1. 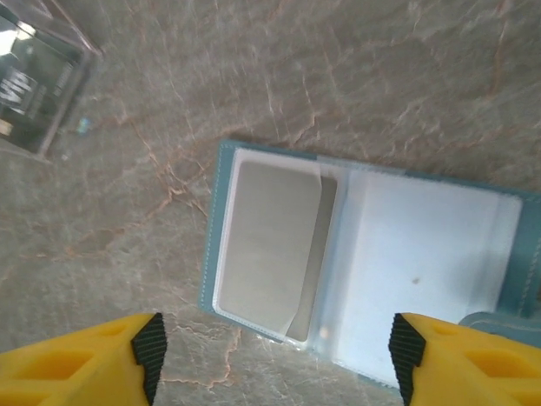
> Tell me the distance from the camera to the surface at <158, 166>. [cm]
22.5
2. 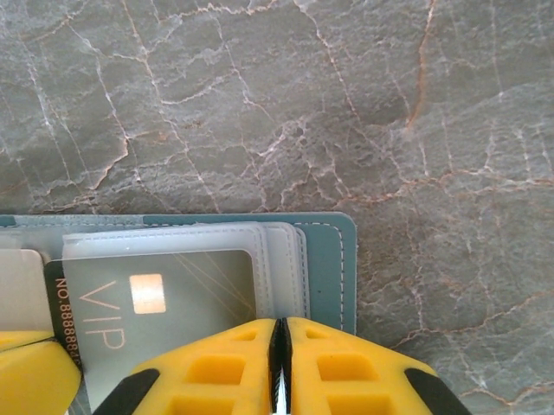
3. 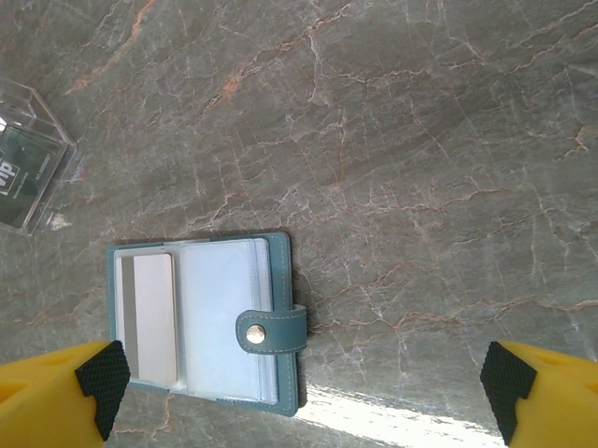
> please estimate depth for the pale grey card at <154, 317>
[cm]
25.0
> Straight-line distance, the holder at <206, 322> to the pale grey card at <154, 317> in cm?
4.7
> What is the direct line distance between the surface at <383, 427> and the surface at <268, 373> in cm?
6.8
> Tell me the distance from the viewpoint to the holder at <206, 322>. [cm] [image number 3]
22.8
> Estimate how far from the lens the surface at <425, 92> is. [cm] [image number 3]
18.2
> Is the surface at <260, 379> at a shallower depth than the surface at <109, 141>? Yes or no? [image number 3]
Yes.
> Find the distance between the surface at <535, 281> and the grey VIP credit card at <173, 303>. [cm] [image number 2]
9.3
